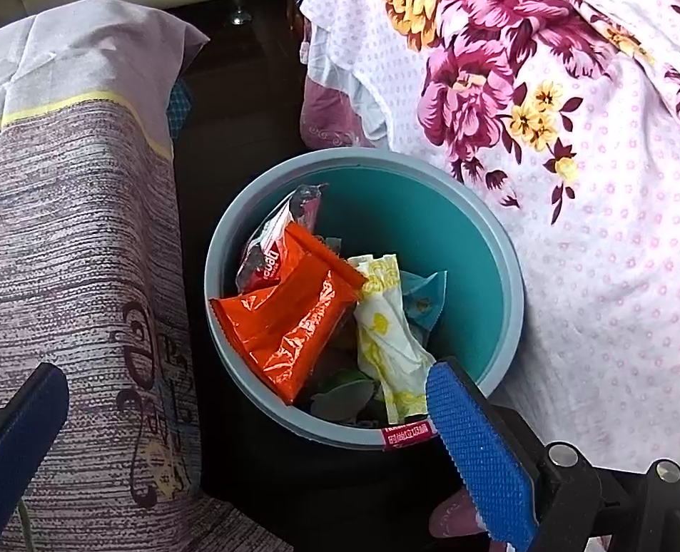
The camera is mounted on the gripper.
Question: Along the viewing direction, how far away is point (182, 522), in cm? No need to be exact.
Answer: 21 centimetres

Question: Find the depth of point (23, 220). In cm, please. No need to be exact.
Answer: 24 centimetres

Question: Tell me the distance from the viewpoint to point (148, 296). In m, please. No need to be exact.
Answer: 0.26 metres

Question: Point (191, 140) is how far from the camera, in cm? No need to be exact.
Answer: 101 centimetres

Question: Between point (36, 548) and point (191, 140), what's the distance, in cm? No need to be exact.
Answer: 100 centimetres

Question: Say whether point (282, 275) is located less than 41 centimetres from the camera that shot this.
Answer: yes

